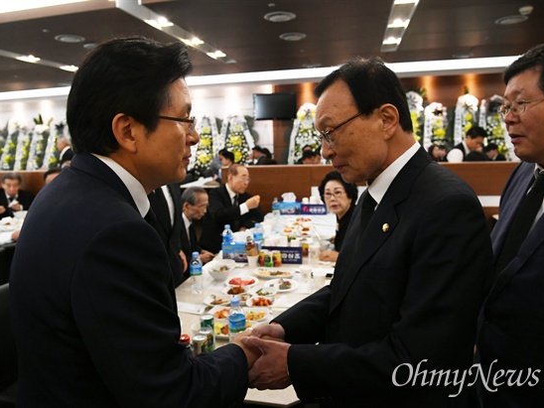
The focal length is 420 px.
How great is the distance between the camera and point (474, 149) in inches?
313

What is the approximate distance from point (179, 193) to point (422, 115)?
9.01 meters

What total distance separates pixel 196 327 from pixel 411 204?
1161mm

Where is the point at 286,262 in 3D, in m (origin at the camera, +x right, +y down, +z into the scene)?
(0.11, 0.46, 3.29)

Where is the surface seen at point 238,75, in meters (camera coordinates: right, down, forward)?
(-0.95, -3.66, 11.87)

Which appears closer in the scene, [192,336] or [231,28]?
[192,336]

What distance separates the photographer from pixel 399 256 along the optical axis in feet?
3.77

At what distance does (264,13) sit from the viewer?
16.6 ft

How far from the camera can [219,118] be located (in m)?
12.8

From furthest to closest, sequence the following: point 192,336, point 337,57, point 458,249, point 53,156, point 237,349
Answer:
point 53,156 > point 337,57 > point 192,336 > point 237,349 > point 458,249

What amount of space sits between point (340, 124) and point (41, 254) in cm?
89

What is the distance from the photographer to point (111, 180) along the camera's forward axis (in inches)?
39.5

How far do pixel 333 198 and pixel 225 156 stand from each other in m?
4.98

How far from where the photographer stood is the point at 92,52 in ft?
3.38

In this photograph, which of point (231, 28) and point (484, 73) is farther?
point (484, 73)

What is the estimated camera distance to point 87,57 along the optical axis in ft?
3.37

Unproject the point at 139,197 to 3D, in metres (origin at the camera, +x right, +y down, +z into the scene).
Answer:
(-0.35, -0.02, 1.09)

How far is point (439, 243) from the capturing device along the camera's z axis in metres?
1.08

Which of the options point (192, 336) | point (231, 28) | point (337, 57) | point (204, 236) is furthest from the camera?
point (337, 57)

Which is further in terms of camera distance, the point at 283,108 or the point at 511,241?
the point at 283,108

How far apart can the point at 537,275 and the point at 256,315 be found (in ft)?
4.23

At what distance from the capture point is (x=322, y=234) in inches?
170

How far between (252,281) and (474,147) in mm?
6714
